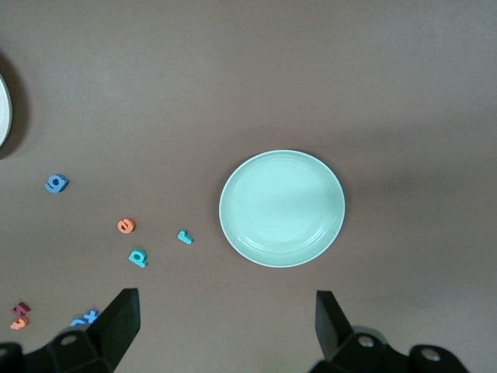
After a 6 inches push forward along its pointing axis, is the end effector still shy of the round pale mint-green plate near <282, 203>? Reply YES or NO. YES
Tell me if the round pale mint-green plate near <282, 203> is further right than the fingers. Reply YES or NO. YES
